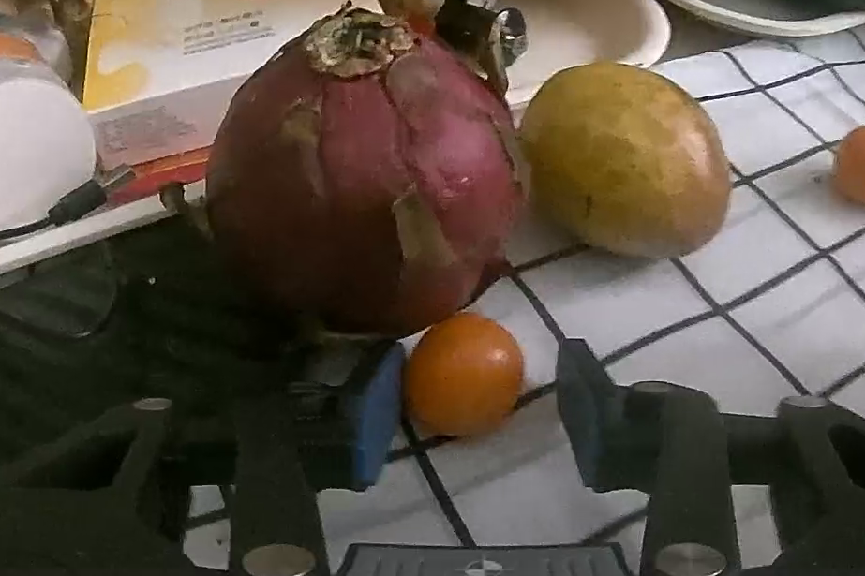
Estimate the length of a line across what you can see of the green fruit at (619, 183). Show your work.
Physical size ~ 5.1 cm
Opposite edges: (603, 248), (647, 71)
Size in pixels = sqrt((647 - 603)**2 + (248 - 71)**2) = 182 px
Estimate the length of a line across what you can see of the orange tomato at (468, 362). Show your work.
Physical size ~ 2.9 cm
Opposite edges: (441, 433), (486, 318)
Size in pixels = sqrt((486 - 441)**2 + (433 - 318)**2) = 123 px
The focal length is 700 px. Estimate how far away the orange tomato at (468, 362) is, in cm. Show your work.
Depth = focal length * physical size / size in pixels = 700 * 2.9 / 123 = 16.5 cm
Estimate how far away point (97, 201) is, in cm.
19.1
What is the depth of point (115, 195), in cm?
19.5
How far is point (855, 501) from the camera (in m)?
0.065
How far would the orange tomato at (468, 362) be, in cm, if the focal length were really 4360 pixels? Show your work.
Depth = focal length * physical size / size in pixels = 4360 * 2.9 / 123 = 102.8 cm
